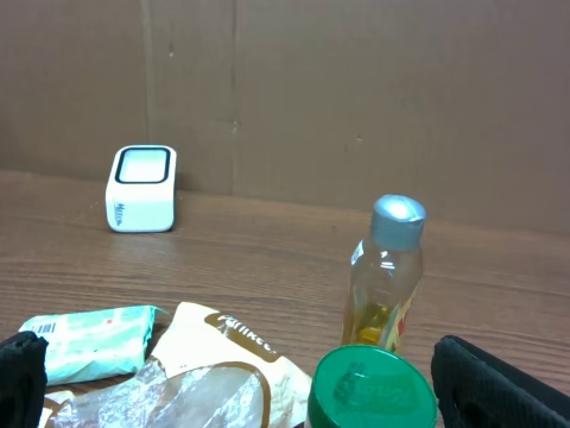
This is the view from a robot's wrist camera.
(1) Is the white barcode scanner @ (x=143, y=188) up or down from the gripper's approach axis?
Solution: The gripper should go down.
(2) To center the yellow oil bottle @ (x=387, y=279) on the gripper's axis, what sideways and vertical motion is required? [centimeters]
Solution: It's 8.5 centimeters right and 6.6 centimeters down in the gripper's frame.
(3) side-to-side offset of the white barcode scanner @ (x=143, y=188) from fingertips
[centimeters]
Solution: From here, 14.2 centimeters left.
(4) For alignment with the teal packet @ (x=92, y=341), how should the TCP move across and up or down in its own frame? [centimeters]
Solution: To center the teal packet @ (x=92, y=341) on the tool axis, the gripper moves 12.7 centimeters left and 15.2 centimeters down.
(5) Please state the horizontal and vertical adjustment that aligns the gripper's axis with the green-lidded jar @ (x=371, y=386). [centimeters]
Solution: Aligning the claw with the green-lidded jar @ (x=371, y=386) in the end effector's frame takes 6.6 centimeters right and 10.2 centimeters down.
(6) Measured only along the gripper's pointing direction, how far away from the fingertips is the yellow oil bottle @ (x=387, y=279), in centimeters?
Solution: Estimated 12.8 centimeters.
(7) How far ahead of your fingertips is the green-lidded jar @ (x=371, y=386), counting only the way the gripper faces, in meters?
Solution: Close to 0.079 meters.
